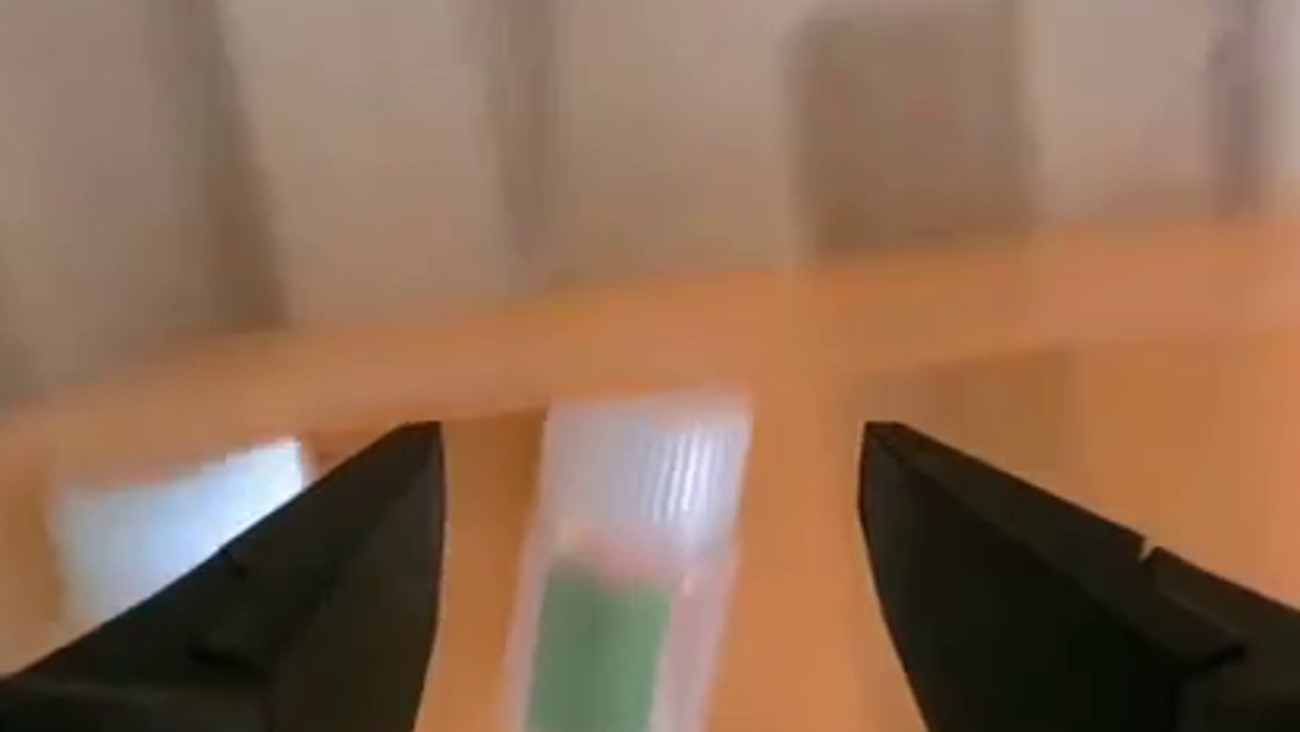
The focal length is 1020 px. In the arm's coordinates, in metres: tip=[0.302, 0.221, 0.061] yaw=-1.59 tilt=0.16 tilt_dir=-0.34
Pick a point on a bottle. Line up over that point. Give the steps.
Bottle: at (660, 497)
Going straight down, the gripper lands at: (616, 315)
Offset right in the picture ≈ 0.005 m
Offset up in the picture ≈ -0.025 m
Picture right, in the arm's axes = (cos(yaw), sin(yaw)) = (cos(-1.59), sin(-1.59)) = (-0.019, -1.000)
Picture up, in the arm's axes = (-sin(yaw), cos(yaw)) = (1.000, -0.019)
Move = offset right * picture right + offset up * picture up = 0.005 * (-0.019, -1.000) + (-0.025) * (1.000, -0.019) = (-0.025, -0.005) m
New position = tip + move = (0.302, 0.221) + (-0.025, -0.005) = (0.277, 0.216) m
Length of the move = sqrt((-0.025)^2 + (-0.005)^2) = 0.025 m
Lined up before moving (within 0.02 m)? 0.025 >= 0.02, so no
